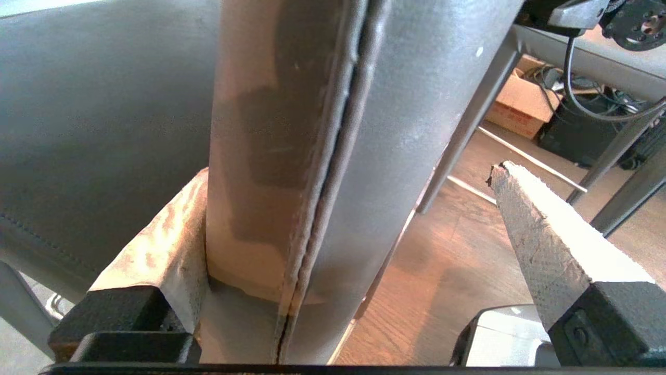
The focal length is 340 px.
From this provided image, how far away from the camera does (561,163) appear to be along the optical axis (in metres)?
1.388

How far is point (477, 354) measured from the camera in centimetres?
51.1

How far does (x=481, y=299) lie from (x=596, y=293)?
0.898 metres

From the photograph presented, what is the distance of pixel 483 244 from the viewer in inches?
39.99

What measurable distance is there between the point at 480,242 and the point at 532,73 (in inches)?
34.62

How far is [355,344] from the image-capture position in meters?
0.735

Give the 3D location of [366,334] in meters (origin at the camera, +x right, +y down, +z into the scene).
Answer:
(0.072, 0.316, 0.753)

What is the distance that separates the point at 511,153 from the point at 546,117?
18.2 cm

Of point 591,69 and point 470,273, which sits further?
point 470,273

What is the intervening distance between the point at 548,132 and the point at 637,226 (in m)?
0.451

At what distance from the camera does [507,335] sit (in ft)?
1.763

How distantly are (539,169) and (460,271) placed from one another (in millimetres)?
702

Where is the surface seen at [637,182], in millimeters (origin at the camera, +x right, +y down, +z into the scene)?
(613, -20, 679)

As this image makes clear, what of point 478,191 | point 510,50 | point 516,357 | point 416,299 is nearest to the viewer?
point 516,357

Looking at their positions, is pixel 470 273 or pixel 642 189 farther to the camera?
pixel 470 273

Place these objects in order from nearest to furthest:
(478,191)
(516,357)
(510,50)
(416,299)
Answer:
(516,357) → (510,50) → (416,299) → (478,191)

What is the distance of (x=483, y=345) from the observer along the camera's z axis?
523 mm

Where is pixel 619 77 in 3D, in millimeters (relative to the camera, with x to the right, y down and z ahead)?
(521, -209, 613)

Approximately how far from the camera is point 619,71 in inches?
24.17

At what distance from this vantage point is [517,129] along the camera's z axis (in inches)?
55.30

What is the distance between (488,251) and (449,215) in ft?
0.515

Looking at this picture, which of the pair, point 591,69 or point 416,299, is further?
point 416,299

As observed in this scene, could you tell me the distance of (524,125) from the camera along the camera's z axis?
1.374 meters
